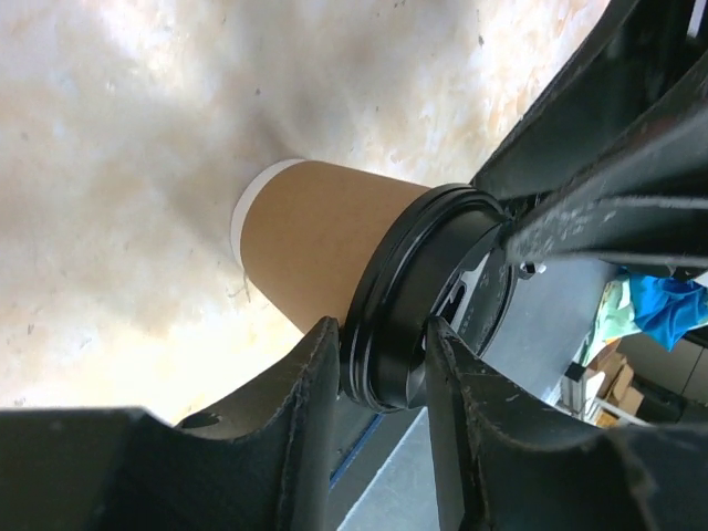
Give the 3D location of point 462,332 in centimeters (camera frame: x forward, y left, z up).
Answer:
(16.5, -3.8, -2.3)

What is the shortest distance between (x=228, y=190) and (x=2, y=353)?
9.6 centimetres

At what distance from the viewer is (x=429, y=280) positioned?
0.464 ft

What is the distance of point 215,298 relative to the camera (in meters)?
0.22

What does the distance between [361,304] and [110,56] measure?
4.31 inches

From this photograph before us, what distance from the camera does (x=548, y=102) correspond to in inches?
6.91

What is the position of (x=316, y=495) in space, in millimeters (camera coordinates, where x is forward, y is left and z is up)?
(99, 8, -47)

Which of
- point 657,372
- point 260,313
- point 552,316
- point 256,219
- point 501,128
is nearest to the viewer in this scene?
point 256,219

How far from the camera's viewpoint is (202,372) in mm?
229

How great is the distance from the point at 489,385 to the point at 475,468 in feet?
0.09

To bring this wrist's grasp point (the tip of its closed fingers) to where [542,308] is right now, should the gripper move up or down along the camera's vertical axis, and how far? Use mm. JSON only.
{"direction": "down", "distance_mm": 31}

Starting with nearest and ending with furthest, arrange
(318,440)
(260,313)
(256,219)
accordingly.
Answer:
(318,440) → (256,219) → (260,313)

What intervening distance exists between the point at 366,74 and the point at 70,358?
17.4cm

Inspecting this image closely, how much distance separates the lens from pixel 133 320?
193 millimetres

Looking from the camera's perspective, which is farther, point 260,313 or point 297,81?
point 260,313

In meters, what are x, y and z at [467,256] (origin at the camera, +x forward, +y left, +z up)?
(0.144, -0.035, 0.003)

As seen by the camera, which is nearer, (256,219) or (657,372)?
(256,219)

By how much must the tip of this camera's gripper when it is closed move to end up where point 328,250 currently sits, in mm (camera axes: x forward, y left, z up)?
(13, 17, 24)

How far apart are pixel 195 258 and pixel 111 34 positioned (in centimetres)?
8.6

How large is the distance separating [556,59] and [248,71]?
0.28 m

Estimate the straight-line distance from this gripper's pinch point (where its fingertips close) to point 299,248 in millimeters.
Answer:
44

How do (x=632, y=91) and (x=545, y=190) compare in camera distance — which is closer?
(x=632, y=91)

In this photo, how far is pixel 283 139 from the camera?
0.21 m

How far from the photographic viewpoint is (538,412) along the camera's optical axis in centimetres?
7.5

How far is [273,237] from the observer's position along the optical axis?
7.24 inches

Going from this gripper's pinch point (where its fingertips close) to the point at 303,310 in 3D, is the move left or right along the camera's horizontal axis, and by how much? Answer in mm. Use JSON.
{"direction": "left", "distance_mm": 26}

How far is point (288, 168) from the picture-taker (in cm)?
20.3
